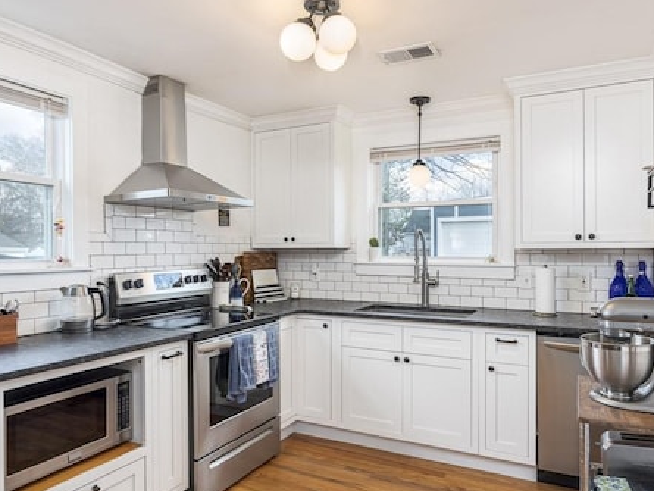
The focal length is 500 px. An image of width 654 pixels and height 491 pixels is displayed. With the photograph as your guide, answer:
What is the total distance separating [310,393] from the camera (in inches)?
140

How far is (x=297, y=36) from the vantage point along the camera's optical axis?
2.03m

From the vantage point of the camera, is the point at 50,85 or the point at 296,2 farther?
the point at 50,85

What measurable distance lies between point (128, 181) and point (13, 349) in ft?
3.83

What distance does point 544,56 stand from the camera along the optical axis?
9.33 feet

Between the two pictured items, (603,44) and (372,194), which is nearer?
(603,44)

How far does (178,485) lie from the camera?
2531 mm

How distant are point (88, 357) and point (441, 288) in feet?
8.29

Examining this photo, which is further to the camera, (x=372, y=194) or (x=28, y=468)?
(x=372, y=194)

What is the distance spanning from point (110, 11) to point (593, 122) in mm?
2727

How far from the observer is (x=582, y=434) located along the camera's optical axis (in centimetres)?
163

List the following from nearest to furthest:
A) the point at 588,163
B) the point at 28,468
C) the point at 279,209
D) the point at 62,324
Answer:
the point at 28,468 < the point at 62,324 < the point at 588,163 < the point at 279,209

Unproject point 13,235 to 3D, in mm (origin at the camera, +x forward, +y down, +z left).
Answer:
(2541, -48, 1607)

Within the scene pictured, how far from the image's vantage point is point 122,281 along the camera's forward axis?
9.55ft

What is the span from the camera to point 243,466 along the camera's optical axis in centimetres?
291

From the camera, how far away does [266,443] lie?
10.3 feet

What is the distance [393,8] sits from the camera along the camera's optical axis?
225 centimetres

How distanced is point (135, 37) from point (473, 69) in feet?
6.33

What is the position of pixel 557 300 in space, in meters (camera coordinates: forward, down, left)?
(3.38, 0.37, -1.55)

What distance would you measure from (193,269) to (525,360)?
7.38 feet

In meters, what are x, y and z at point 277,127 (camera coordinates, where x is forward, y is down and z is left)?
(4.06, -0.96, 0.41)

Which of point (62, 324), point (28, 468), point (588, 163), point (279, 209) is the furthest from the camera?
point (279, 209)

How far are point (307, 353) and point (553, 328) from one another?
1633 millimetres
